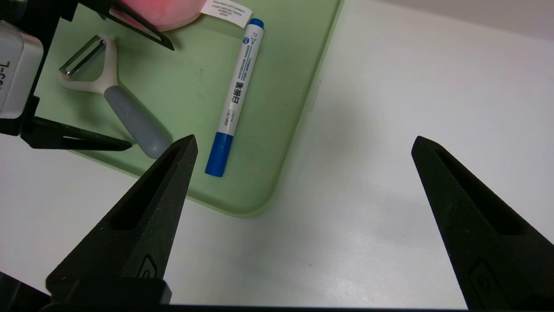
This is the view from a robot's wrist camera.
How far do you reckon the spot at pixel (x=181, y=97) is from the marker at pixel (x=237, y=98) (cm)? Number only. 6.2
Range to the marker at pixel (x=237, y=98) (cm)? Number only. 24.7
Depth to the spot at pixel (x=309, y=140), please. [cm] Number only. 25.2
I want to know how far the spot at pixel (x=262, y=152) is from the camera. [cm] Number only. 25.5
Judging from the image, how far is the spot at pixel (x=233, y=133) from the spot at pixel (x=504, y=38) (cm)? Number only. 24.7
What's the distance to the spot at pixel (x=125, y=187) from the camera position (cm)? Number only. 27.2
